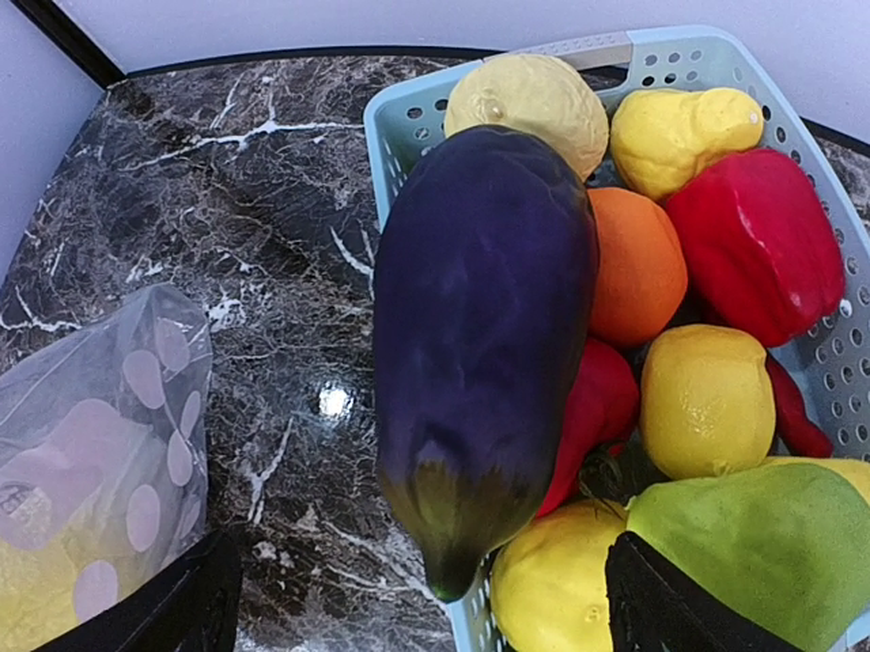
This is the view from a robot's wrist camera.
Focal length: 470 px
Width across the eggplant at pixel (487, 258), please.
5.4 cm.
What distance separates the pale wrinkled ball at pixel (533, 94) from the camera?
16.3 cm.
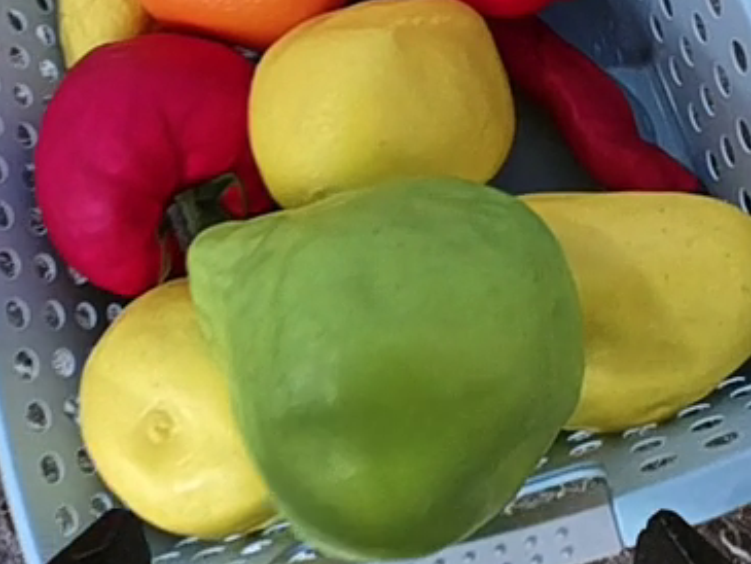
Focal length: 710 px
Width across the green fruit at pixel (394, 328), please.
6.0 cm.
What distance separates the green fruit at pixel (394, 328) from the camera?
10.1 cm.
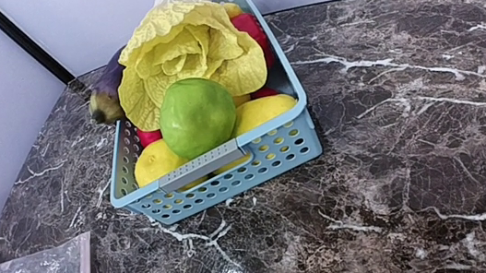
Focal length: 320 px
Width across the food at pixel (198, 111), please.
6.7 cm.
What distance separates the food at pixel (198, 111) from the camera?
25.1 cm.
